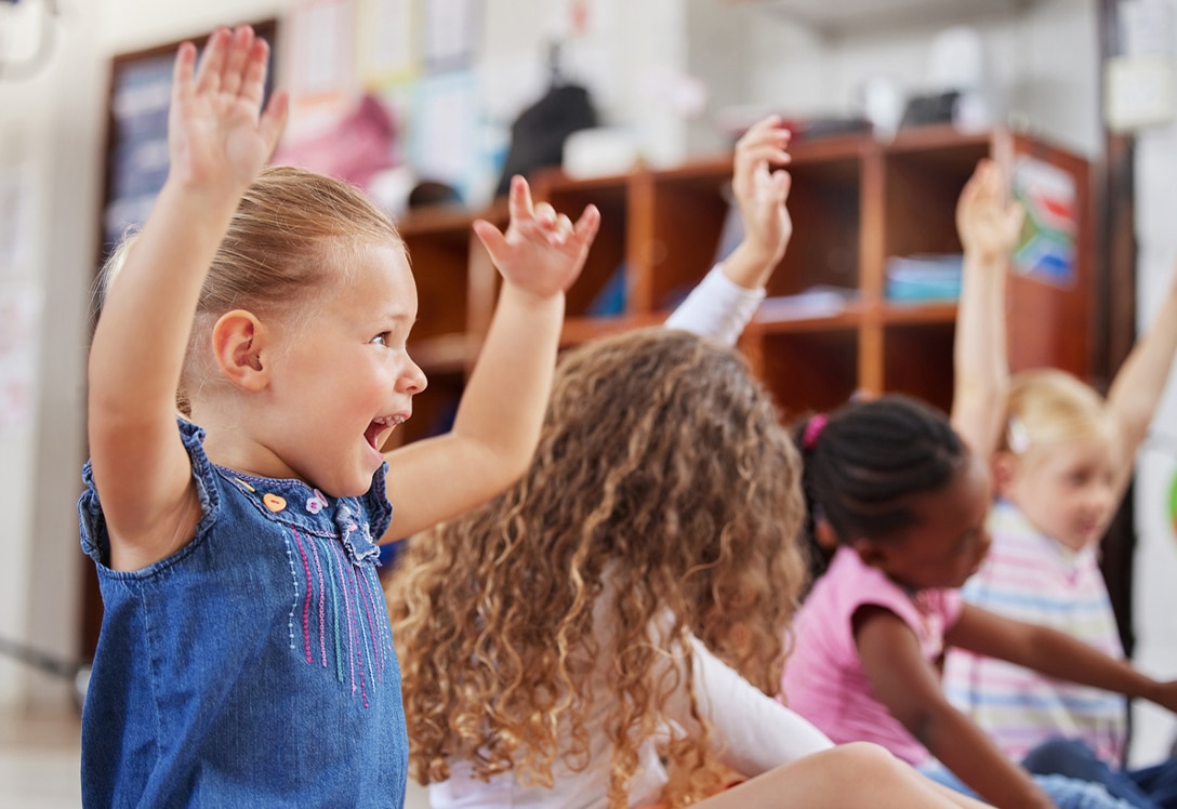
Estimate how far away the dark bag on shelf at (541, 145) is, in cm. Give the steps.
Endpoints: (588, 92), (496, 191)
Real size ≈ 37.1 cm
Apparent size = sqrt((588 - 496)^2 + (191 - 92)^2) = 135 px
Focal length ≈ 1380 px
Depth = focal length * real size / apparent size = 1380 * 37.1 / 135 = 379.2 cm
